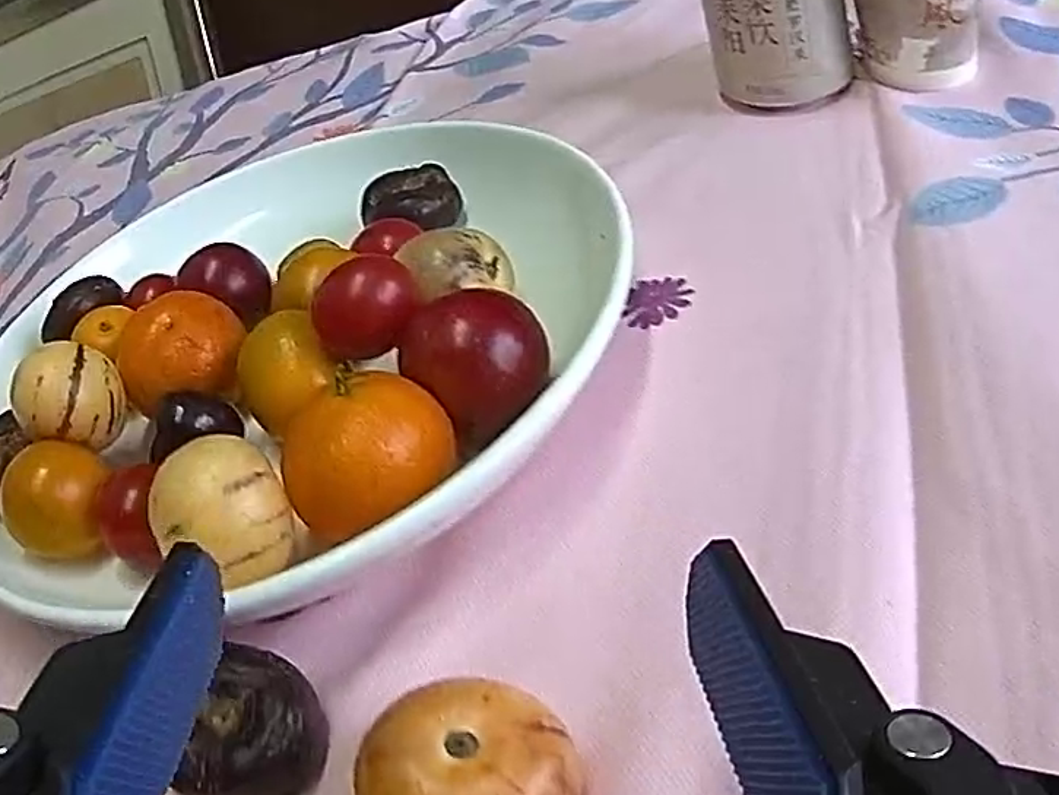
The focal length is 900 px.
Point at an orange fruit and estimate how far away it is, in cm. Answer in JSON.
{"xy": [367, 443], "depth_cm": 21.3}
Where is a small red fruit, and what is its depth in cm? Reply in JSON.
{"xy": [367, 298], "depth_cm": 24.7}
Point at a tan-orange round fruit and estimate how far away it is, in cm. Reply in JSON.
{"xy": [465, 773], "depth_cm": 15.1}
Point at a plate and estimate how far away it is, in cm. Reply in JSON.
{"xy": [563, 219], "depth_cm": 30.5}
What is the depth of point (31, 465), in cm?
24.6
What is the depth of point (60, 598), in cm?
23.6
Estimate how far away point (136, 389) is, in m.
0.277
